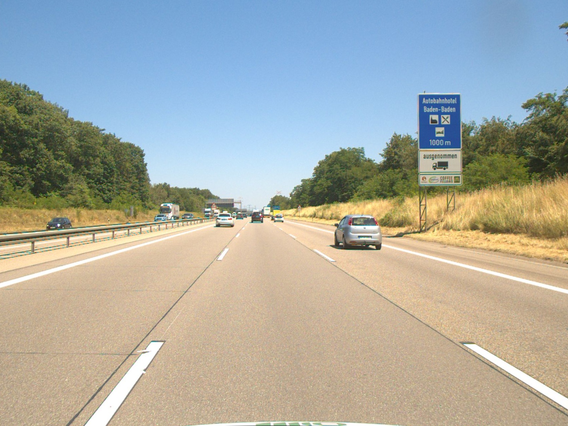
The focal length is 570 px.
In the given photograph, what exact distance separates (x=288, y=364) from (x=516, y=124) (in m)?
76.0

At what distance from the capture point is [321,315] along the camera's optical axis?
8.69 meters

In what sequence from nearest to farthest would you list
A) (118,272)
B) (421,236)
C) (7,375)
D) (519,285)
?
(7,375) → (519,285) → (118,272) → (421,236)

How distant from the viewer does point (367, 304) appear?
32.1ft

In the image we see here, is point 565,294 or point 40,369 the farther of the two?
point 565,294

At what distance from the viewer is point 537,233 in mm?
25308

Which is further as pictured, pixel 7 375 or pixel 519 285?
pixel 519 285

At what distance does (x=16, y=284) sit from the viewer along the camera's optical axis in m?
11.9

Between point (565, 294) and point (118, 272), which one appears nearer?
point (565, 294)

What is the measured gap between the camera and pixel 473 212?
33.3 meters

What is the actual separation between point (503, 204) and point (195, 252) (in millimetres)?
19095

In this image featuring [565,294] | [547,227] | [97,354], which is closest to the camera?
[97,354]

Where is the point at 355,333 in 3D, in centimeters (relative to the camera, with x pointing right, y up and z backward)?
(93, -148, -745)

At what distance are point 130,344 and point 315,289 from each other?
5.57m

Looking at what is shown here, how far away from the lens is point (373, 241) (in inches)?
927

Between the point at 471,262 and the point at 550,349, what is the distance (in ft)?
41.1

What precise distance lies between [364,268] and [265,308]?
7286 millimetres

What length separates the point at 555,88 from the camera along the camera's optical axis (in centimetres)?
4595

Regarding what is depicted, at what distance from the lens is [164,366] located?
5.69 metres

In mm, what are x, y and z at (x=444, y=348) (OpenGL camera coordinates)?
(1853, -1493, -6683)

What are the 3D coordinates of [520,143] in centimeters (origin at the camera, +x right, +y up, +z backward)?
(3082, 867, -7538)

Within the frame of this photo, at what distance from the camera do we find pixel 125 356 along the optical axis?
241 inches

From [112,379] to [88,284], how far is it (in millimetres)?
7000
